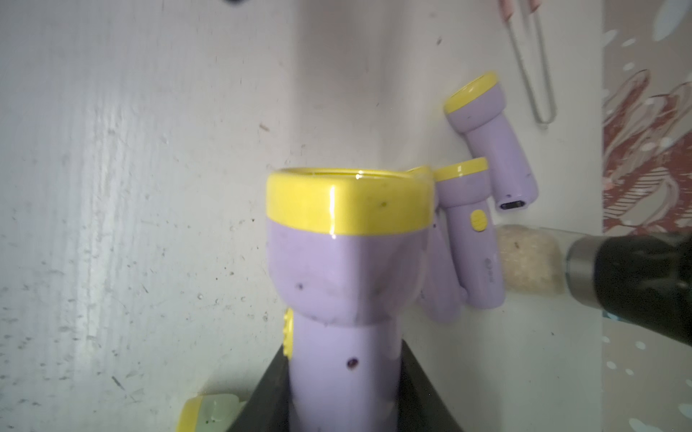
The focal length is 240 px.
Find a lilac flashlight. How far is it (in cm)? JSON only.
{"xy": [474, 107], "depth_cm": 20.5}
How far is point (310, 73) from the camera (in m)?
0.20
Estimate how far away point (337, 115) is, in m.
0.21
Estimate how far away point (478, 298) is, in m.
0.21
